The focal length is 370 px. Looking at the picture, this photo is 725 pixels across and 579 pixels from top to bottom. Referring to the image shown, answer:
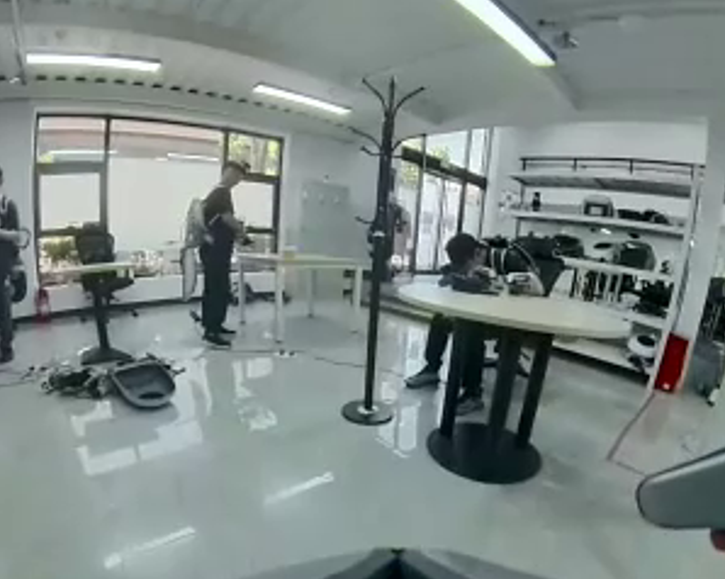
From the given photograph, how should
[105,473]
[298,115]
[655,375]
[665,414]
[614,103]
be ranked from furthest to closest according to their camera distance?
[298,115]
[614,103]
[655,375]
[665,414]
[105,473]

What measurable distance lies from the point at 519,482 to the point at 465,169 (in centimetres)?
528.4

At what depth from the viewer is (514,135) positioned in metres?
6.418

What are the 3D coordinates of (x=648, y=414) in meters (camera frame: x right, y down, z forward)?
(1.986, 0.776, 2.001)

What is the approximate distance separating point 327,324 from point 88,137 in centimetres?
380.4

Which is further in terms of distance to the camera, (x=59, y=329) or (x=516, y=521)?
(x=59, y=329)

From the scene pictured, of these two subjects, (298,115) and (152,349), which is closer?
(152,349)

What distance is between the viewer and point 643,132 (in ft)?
18.470

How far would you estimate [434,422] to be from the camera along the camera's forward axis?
182.4 cm

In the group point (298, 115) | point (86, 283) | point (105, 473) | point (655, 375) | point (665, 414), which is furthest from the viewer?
point (298, 115)

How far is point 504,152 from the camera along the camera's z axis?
6.342 meters

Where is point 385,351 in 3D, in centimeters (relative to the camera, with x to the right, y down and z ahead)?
(19.3, 52.1, 307.8)

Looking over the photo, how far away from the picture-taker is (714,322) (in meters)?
3.678

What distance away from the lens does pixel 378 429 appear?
171.5 cm

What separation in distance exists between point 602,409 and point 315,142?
5.115 metres

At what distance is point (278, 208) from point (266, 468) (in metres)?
4.814

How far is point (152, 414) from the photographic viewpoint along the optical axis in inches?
67.77

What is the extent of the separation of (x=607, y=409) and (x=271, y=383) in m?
2.253

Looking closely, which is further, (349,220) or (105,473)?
(349,220)

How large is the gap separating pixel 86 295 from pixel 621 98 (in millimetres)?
6267

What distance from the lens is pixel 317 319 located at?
163.70 inches

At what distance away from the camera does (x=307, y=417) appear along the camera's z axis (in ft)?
5.953

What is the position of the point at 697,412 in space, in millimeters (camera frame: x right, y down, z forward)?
(2602, 813, 2078)
